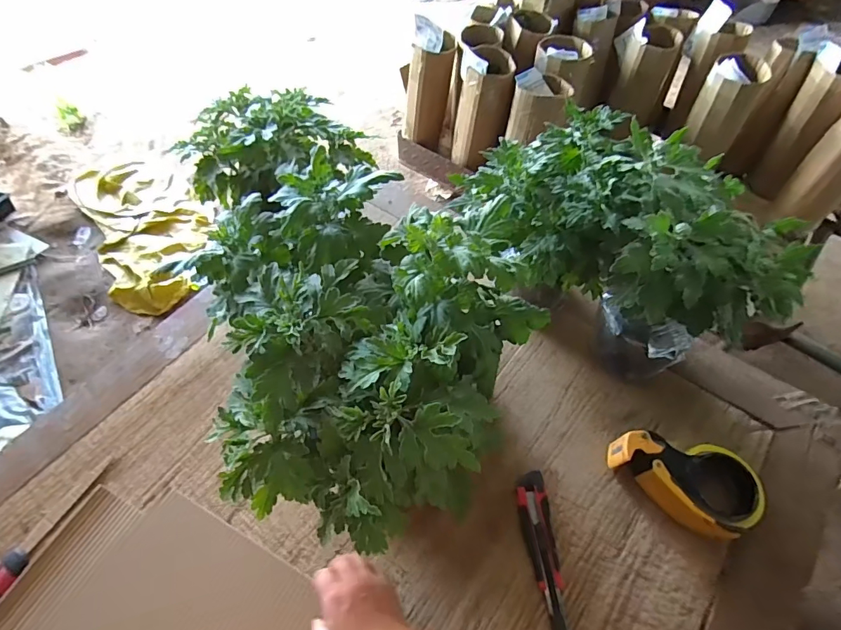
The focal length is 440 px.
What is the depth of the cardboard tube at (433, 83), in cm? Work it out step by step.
Endpoints: (444, 31), (425, 148)
Real span ≈ 32.3 cm
Span in the image = √((444 - 425)² + (148 - 31)²) = 119 px
Distance = focal length · real span / span in the image = 440 · 32.3 / 119 = 119.4 cm
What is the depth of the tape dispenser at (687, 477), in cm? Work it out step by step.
Endpoints: (632, 430), (753, 527)
Real span ≈ 20.7 cm
Span in the image = √((753 - 632)² + (527 - 430)²) = 155 px
Distance = focal length · real span / span in the image = 440 · 20.7 / 155 = 58.8 cm
